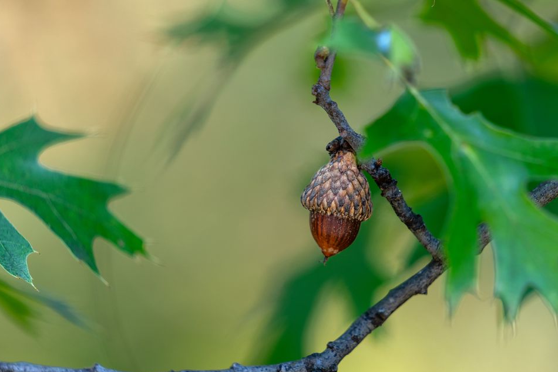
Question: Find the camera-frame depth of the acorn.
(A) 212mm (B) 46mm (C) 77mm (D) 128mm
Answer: A

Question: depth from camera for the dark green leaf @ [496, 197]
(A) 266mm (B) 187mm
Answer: B

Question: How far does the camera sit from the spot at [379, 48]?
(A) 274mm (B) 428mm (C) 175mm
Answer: C

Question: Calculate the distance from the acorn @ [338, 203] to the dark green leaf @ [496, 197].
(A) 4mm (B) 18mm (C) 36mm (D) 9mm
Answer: C

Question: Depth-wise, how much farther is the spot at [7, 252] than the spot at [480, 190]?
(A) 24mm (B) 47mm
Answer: B

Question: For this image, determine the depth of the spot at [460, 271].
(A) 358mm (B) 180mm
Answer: B

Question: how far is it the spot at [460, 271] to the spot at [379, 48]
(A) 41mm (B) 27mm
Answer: A

